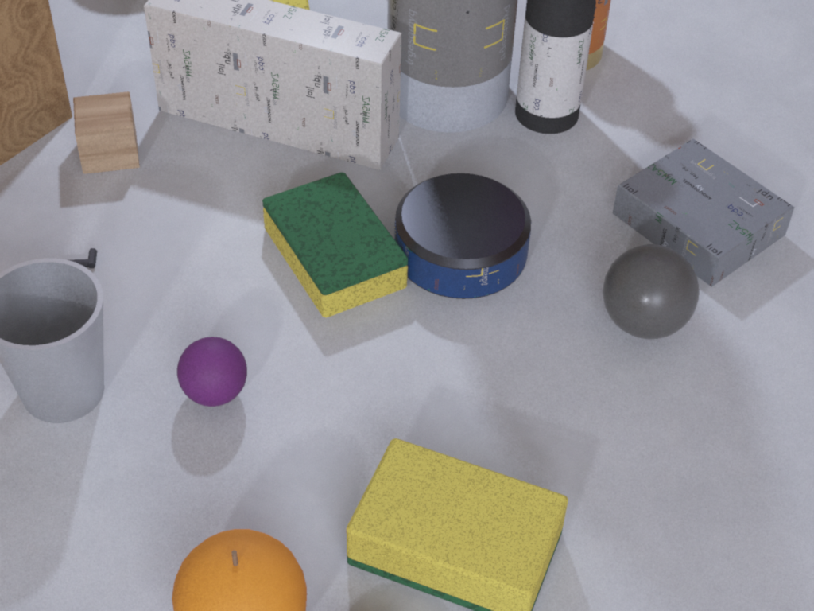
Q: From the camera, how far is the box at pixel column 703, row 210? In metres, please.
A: 0.858
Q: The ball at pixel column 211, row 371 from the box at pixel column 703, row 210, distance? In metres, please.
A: 0.331
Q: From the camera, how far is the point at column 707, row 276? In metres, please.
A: 0.847
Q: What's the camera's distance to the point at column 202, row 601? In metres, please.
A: 0.632
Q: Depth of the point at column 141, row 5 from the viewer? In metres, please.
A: 1.036
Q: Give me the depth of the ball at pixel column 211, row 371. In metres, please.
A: 0.749
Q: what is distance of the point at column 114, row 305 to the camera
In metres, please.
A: 0.828
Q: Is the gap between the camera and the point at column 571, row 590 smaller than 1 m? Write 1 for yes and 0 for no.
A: 1
